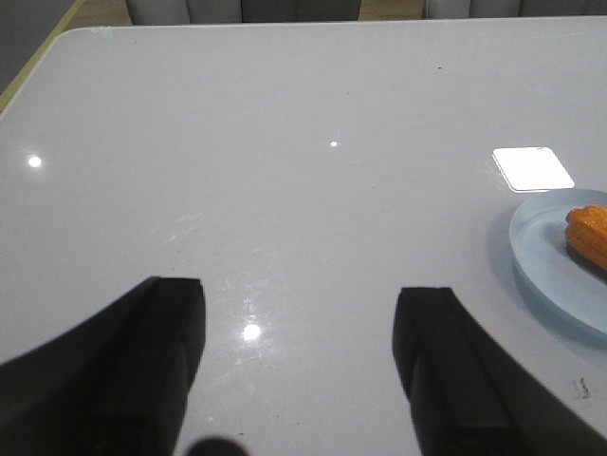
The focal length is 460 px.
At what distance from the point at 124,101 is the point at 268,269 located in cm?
37.0

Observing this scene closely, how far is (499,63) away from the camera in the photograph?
725mm

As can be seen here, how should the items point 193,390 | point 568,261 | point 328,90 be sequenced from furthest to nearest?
point 328,90 > point 568,261 > point 193,390

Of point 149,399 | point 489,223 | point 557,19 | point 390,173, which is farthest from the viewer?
point 557,19

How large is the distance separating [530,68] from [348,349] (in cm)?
55.4

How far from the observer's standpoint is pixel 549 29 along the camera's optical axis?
806 millimetres

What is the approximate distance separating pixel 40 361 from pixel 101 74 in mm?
720

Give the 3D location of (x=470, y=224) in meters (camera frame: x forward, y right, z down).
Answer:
(0.478, 0.171, 0.018)

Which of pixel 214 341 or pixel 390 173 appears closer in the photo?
pixel 214 341

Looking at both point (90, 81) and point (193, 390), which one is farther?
point (90, 81)

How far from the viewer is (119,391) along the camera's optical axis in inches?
3.01

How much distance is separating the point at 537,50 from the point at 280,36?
419 mm

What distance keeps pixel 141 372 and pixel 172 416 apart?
0.01 metres

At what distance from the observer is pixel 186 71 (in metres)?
0.71

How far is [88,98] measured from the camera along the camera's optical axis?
659 mm

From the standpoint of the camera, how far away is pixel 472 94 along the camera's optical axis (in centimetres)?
66.0

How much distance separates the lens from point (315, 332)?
391mm

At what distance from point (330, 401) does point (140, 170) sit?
34.3 centimetres

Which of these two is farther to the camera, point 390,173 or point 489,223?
point 390,173

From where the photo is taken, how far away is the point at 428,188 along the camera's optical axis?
518mm

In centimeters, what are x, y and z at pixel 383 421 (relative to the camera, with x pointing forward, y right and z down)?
(33.9, 5.7, 15.5)

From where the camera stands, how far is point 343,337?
387 mm

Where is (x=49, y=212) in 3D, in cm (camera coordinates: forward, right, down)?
(49.6, -26.9, 0.6)
